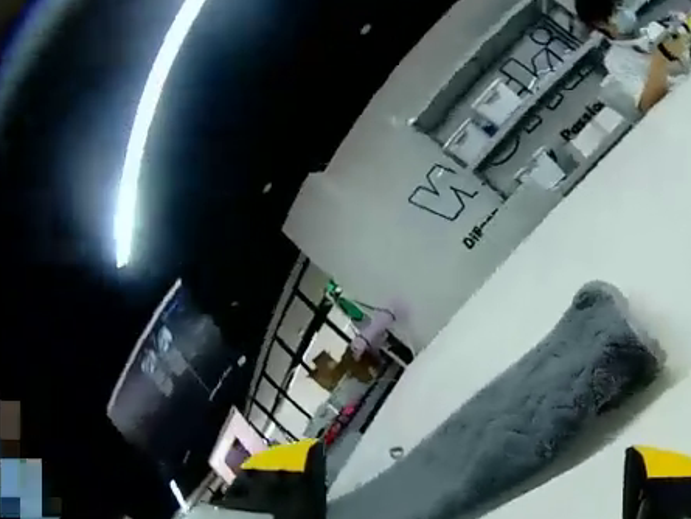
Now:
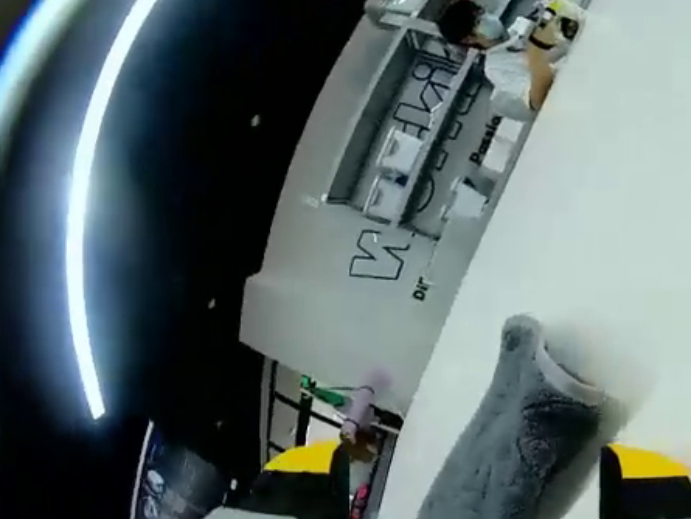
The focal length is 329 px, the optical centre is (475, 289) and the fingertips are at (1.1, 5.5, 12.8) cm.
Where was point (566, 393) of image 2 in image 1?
[643, 343]
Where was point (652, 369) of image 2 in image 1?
out of view
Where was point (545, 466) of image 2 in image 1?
[604, 399]
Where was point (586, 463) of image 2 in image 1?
[630, 412]
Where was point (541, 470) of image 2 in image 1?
[601, 400]
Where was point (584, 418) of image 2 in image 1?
[645, 371]
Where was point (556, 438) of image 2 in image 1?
[623, 377]
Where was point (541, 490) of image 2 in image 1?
[592, 420]
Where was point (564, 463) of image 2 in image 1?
[616, 404]
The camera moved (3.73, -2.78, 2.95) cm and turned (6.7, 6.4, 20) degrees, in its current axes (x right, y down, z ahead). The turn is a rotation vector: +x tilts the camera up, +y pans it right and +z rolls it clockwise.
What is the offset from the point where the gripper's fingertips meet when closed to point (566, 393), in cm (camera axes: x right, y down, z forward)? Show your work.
Match in image 1: (643, 343)
Lens distortion: too large to triangulate
Depth ≈ 15.4 cm
Right of the camera ≈ 4.5 cm
Down from the camera ≈ 5.2 cm
Offset = (right, down, depth) - fingertips = (4.5, 5.2, 15.4) - (1.1, 5.5, 12.8) = (3.4, -0.3, 2.6) cm
Between the fingers? no
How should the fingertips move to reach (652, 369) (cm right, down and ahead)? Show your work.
Match in image 1: out of view, so can't triangulate
Depth ≈ 13.4 cm
Right of the camera ≈ 8.3 cm
Down from the camera ≈ 3.7 cm
Offset = (right, down, depth) - fingertips = (8.3, 3.7, 13.4) - (1.1, 5.5, 12.8) = (7.2, -1.8, 0.6) cm
Between the fingers? no
